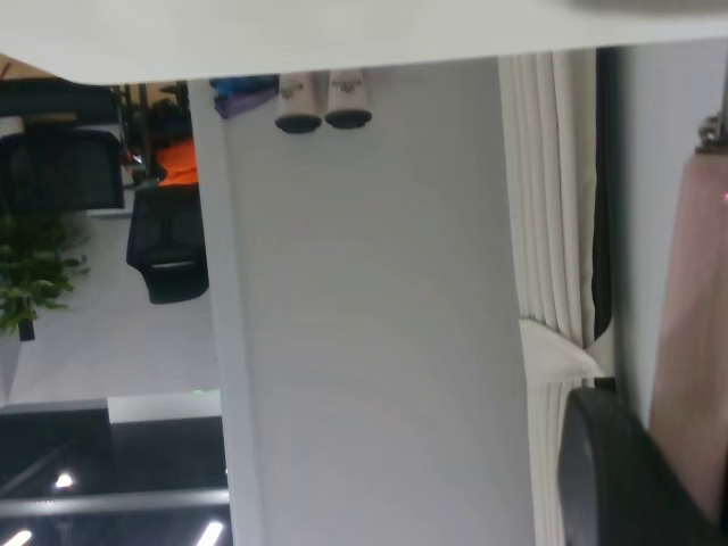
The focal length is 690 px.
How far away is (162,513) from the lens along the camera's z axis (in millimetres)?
3703

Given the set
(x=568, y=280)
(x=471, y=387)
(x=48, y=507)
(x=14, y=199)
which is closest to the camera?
(x=568, y=280)

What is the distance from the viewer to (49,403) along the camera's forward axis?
3615 mm

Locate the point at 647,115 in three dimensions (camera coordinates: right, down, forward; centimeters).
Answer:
(34.8, -21.0, 88.7)

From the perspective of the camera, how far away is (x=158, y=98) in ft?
8.972

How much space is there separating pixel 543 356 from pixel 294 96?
673 mm

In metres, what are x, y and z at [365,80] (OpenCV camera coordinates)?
(-0.012, -0.393, 1.362)

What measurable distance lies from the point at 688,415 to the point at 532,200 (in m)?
0.999

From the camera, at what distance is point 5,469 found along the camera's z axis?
374.6 cm

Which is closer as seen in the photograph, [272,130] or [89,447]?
[272,130]

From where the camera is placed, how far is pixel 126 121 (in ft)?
8.884

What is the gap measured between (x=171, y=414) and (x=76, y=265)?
0.898 meters

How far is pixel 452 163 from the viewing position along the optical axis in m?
1.324

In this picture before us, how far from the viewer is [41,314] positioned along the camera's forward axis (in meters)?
3.557

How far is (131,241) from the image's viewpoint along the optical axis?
2.970m

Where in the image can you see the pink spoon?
[694,341]

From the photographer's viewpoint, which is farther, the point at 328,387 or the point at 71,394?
the point at 71,394

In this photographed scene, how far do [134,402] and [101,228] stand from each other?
0.945 m
